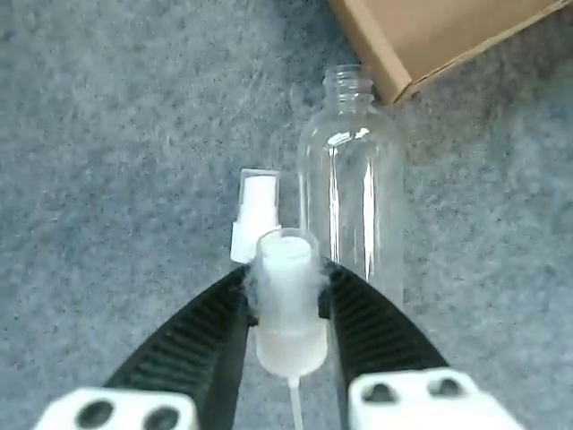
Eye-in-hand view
[request] Camera distance of the point at (x=125, y=286)?
[reply] The camera is 205 mm from the point at (x=125, y=286).
[request] If I'm looking through this camera, how far away is the capless bottle @ (x=357, y=206)?
[reply] I'd say 183 mm.
[request] Estimate depth: the point at (x=433, y=17).
[reply] Roughly 166 mm.
[request] Can you tell how far the point at (x=66, y=317) is from the camera?
[reply] Close to 213 mm.
[request] how far the capless bottle @ (x=357, y=206) from the point at (x=66, y=317)
[reply] It comes to 161 mm.
[request] In this picture, how far from the camera is the point at (x=286, y=71)?
[reply] 178 mm.
[request] From the point at (x=286, y=71), how far is the point at (x=433, y=17)?
[reply] Close to 64 mm.
